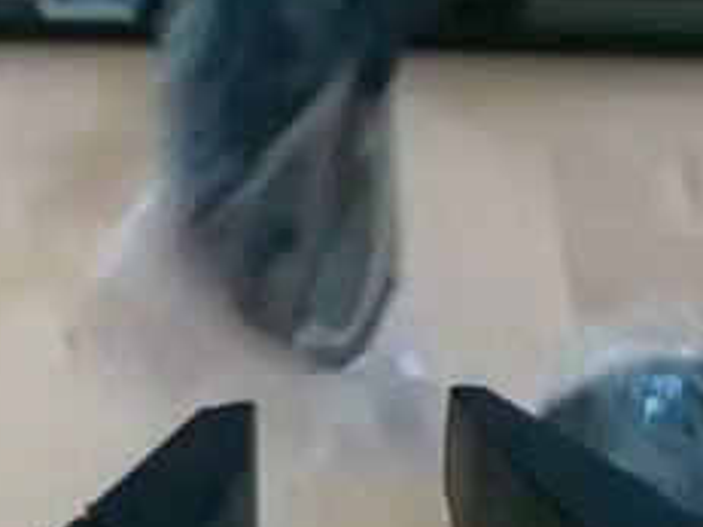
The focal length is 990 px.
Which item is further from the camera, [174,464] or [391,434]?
[391,434]

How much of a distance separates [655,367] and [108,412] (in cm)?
20.2

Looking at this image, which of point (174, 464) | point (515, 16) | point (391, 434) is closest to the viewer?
point (174, 464)

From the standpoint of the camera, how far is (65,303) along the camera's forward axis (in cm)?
39.5

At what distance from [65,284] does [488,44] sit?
0.809 feet

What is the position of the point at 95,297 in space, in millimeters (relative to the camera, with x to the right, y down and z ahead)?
(-106, 14, 398)

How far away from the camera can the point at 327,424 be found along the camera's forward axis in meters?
0.362

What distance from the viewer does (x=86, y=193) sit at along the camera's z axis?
0.437 m

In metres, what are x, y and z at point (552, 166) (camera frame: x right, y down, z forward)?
(0.089, -0.044, 0.458)

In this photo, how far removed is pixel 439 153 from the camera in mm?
461

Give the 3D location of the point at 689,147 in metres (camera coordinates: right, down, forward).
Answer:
(0.153, -0.053, 0.468)

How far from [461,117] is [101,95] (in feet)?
0.580

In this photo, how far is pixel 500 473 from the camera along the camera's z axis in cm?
8.8

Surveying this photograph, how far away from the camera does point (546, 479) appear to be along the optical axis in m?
0.083

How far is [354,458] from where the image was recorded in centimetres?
35.3

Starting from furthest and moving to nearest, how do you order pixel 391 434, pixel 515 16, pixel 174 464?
pixel 515 16 → pixel 391 434 → pixel 174 464

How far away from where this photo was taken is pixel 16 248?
413mm

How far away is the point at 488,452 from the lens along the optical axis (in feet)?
0.301

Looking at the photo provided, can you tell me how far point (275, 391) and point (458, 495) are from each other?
10.76 inches

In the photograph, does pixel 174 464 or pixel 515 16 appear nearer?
pixel 174 464

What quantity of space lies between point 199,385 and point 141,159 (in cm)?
13.1

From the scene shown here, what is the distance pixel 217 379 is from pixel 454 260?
0.371 feet
